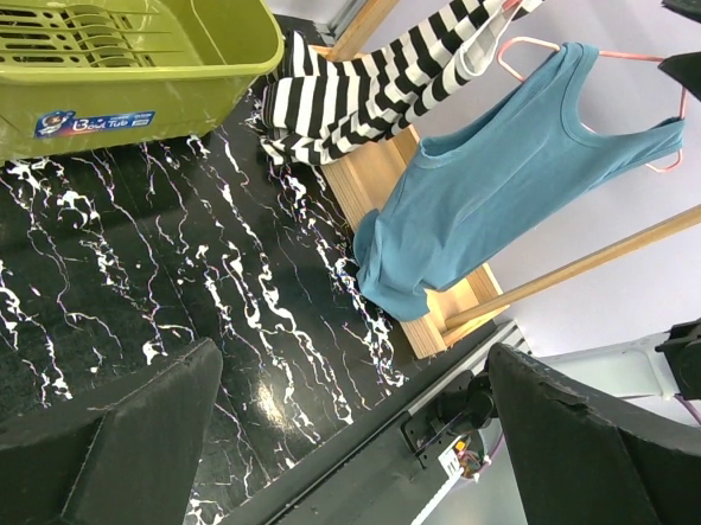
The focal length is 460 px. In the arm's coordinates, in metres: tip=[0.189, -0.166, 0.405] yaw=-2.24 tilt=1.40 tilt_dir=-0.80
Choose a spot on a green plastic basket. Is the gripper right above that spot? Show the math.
Green plastic basket: pixel (84, 71)
Where the gripper would land: (102, 463)
Error right in the image ≈ -0.118 m
Error up in the image ≈ 0.288 m
Image right, in the arm's axes = (cos(yaw), sin(yaw)) = (cos(-2.24), sin(-2.24)) = (-0.620, -0.784)
Image up, in the arm's axes = (-sin(yaw), cos(yaw)) = (0.784, -0.620)
Move = error right × image right + error up × image up = -0.118 × (-0.620, -0.784) + 0.288 × (0.784, -0.620) = (0.299, -0.086) m
Target = tip + move = (0.189, -0.166) + (0.299, -0.086) = (0.488, -0.252) m
Distance to move = √(0.299² + (-0.086)²) = 0.311 m
Lined up (within 0.02 m)? 0.311 ≥ 0.02, so no
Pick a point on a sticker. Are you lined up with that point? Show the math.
Sticker: pixel (58, 125)
Where the gripper would land: (102, 463)
Error right in the image ≈ -0.128 m
Error up in the image ≈ 0.289 m
Image right, in the arm's axes = (cos(yaw), sin(yaw)) = (cos(-2.24), sin(-2.24)) = (-0.620, -0.784)
Image up, in the arm's axes = (-sin(yaw), cos(yaw)) = (0.784, -0.620)
Move = error right × image right + error up × image up = -0.128 × (-0.620, -0.784) + 0.289 × (0.784, -0.620) = (0.306, -0.079) m
Target = tip + move = (0.189, -0.166) + (0.306, -0.079) = (0.495, -0.245) m
Distance to move = √(0.306² + (-0.079)²) = 0.316 m
Lined up (within 0.02 m)? 0.316 ≥ 0.02, so no
